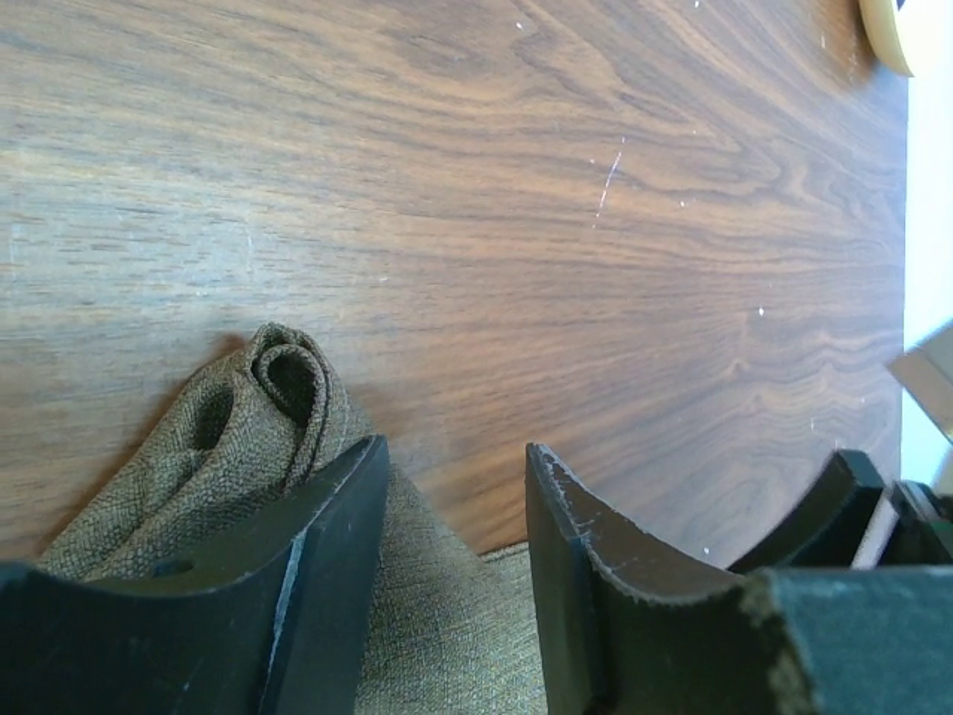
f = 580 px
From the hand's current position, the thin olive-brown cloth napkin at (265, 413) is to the left.
